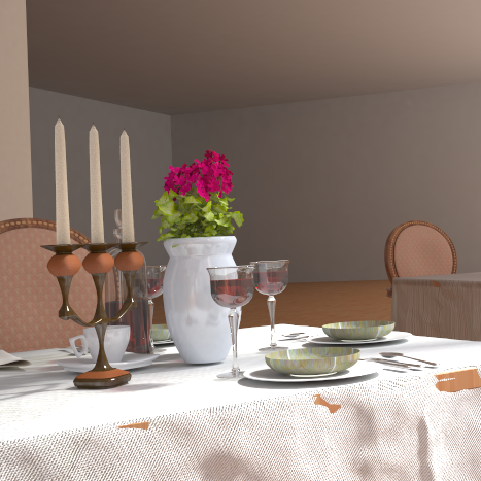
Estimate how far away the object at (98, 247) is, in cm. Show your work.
Opposite edges: (60, 121), (115, 387)
True size ≈ 33.4 cm
Size in pixels = √((115 − 60)² + (387 − 121)²) = 272 px
Focal length ≈ 910 px
Distance from the camera = focal length × true size ÷ size in pixels = 910 × 33.4 ÷ 272 = 111.7 cm
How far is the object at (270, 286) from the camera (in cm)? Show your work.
Opposite edges: (270, 260), (276, 349)
True size ≈ 13.6 cm
Size in pixels = √((276 − 270)² + (349 − 260)²) = 89 px
Distance from the camera = focal length × true size ÷ size in pixels = 910 × 13.6 ÷ 89 = 139.1 cm
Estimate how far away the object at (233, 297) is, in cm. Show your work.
Opposite edges: (229, 266), (240, 376)
True size ≈ 13.7 cm
Size in pixels = √((240 − 229)² + (376 − 266)²) = 111 px
Distance from the camera = focal length × true size ÷ size in pixels = 910 × 13.7 ÷ 111 = 112.3 cm
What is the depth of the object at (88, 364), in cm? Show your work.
Opposite edges: (58, 364), (158, 356)
True size ≈ 13.9 cm
Size in pixels = √((158 − 58)² + (364 − 356)²) = 100 px
Distance from the camera = focal length × true size ÷ size in pixels = 910 × 13.9 ÷ 100 = 126.5 cm
